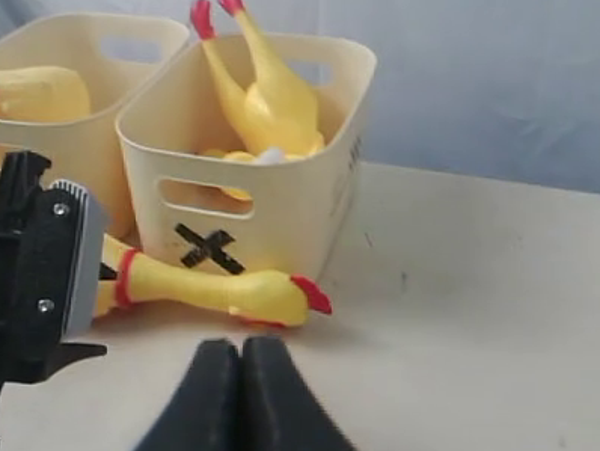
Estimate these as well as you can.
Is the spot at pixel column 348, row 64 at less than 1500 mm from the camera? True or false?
True.
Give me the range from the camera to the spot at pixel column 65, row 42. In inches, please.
30.2 in.
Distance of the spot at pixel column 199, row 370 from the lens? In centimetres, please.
Around 10.4 cm.
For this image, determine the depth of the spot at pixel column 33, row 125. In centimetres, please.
The depth is 55.7 cm.
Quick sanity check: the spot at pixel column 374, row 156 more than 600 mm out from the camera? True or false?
True.
